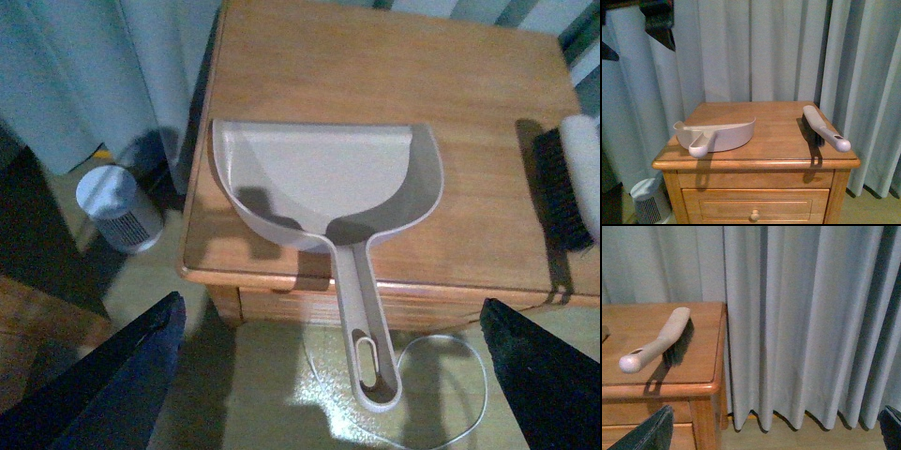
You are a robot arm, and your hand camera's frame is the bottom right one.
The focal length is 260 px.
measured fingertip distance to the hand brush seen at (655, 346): 289 mm
